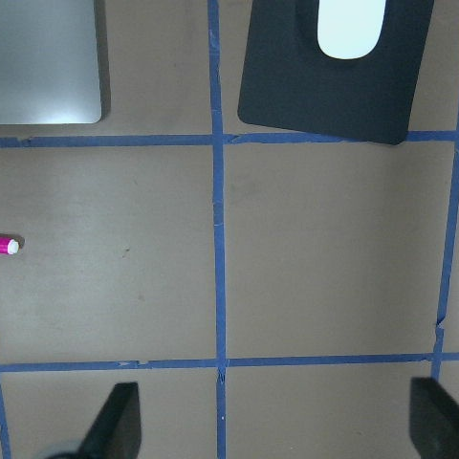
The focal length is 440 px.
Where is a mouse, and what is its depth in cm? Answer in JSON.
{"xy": [350, 29], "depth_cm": 39.9}
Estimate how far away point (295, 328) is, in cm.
48.1
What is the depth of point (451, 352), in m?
0.493
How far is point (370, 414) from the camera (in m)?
0.508
